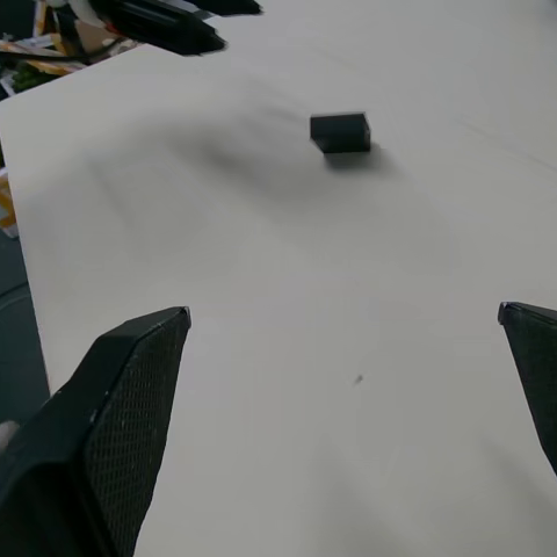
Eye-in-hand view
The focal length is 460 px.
grip width for the small black box	3.1 centimetres
true length of the small black box	4.6 centimetres
distance camera to the small black box	36.6 centimetres
